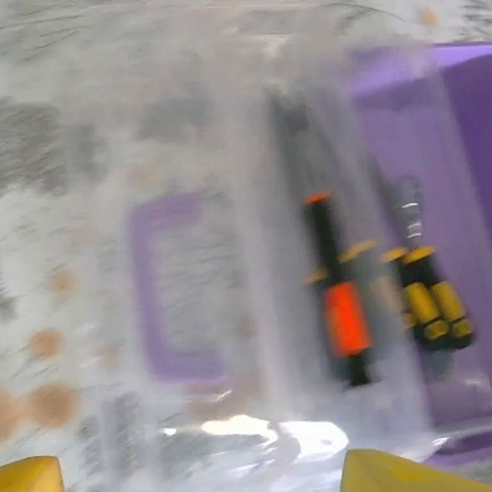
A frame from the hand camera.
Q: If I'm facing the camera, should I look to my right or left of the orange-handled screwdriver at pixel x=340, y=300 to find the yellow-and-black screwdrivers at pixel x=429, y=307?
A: Left
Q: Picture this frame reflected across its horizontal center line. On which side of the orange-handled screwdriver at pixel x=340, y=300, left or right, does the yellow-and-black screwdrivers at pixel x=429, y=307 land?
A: Right
